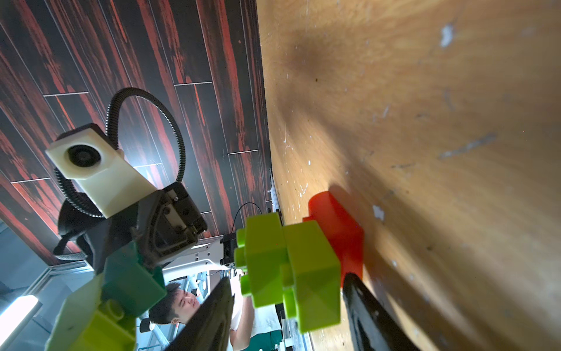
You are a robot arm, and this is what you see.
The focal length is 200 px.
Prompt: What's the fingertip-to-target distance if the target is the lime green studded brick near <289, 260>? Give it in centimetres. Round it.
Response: roughly 2 cm

